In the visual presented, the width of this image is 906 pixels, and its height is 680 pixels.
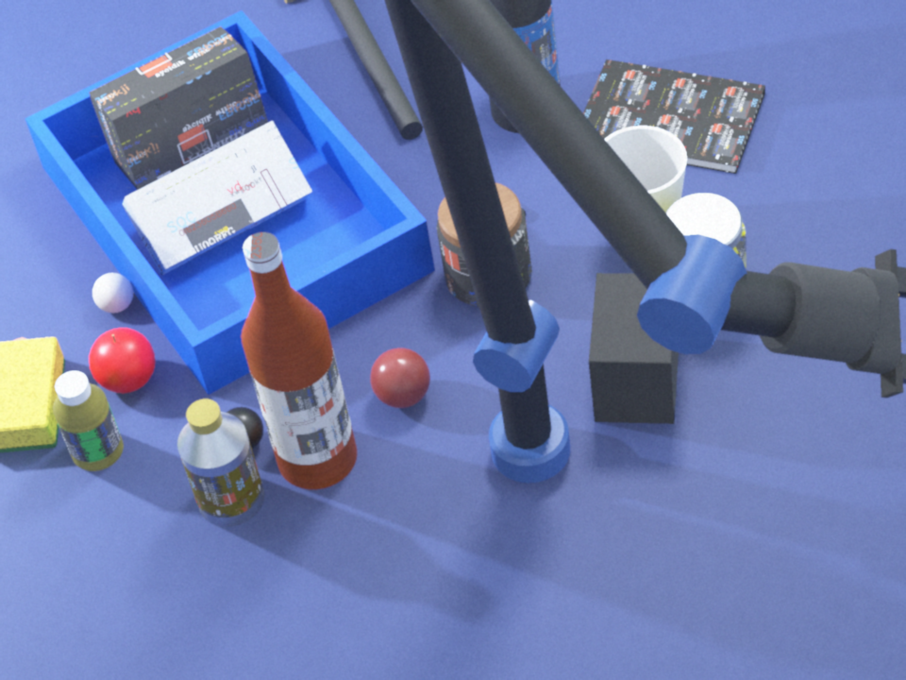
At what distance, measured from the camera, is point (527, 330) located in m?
1.890

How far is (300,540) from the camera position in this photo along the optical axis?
2017mm

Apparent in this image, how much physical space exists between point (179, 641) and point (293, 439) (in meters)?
0.206

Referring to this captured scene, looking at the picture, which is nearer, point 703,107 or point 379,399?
point 379,399

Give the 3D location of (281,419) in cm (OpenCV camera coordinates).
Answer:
(-15.3, 7.1, 197.1)

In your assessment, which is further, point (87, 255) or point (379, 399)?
point (87, 255)

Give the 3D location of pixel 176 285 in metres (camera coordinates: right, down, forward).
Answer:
(-0.278, -0.055, 2.225)

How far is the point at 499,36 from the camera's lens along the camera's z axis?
1.545 m

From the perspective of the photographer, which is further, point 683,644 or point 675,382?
point 675,382

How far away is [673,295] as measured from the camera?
4.828 feet

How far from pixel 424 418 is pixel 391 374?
60 mm

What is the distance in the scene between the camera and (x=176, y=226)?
220.8 cm

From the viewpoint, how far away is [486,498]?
2.024 metres

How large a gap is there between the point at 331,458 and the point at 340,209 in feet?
1.126

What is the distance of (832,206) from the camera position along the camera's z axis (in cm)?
219.9

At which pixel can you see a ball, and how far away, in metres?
(400, 378), 2.058 metres

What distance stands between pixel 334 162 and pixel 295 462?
1.301 feet

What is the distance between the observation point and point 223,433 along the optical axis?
1960 mm
